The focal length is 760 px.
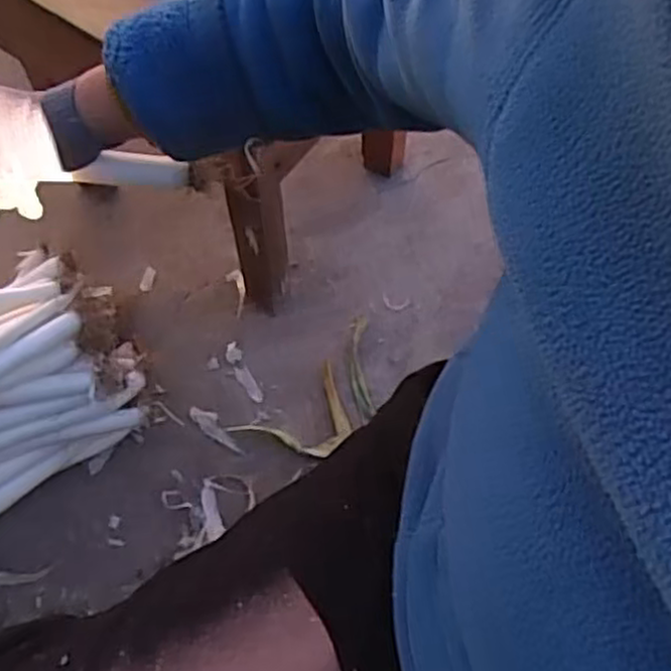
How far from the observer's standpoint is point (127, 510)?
33.68 inches

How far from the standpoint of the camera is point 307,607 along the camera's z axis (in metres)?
0.394

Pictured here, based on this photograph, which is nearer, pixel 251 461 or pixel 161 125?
pixel 161 125

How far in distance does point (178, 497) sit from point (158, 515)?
29 mm

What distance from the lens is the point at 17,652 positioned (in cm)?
42.6

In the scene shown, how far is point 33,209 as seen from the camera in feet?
1.729

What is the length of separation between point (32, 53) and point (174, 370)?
0.391 m

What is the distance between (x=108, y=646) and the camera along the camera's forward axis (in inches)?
15.72

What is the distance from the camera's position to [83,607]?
0.813 meters

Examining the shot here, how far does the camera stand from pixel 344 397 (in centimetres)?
93.5

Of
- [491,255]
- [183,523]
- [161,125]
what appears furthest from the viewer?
[491,255]

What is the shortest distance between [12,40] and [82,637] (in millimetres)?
627

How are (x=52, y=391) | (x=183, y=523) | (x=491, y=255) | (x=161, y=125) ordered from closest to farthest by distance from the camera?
(x=161, y=125), (x=52, y=391), (x=183, y=523), (x=491, y=255)

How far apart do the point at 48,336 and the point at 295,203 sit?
41.0cm

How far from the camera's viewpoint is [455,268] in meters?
0.995

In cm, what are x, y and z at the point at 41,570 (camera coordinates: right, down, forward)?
(-32.2, 25.4, 82.1)

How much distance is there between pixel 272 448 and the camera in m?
0.879

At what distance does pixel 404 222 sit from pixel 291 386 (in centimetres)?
27.6

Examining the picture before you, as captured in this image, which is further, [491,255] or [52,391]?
[491,255]

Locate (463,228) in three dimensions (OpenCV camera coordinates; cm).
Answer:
(16.5, -14.3, 100.9)

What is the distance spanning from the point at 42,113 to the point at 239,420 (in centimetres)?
50.4

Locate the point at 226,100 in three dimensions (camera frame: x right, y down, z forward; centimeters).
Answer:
(-6.2, -13.2, 41.6)

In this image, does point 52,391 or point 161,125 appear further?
point 52,391
